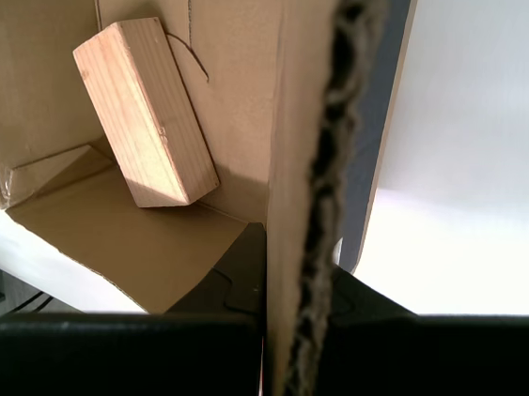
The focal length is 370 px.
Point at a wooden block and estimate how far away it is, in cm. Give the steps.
Pixel: (127, 65)
Opposite edges: (111, 25), (183, 205)
Size in pixels = sqrt((183 - 111)^2 + (205 - 25)^2) = 194 px
Actual size: about 12.5 cm
Distance from the camera = focal length * actual size / size in pixels = 370 * 12.5 / 194 = 23.8 cm
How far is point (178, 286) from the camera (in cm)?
21.1
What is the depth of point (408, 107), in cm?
19.5
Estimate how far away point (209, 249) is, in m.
0.243
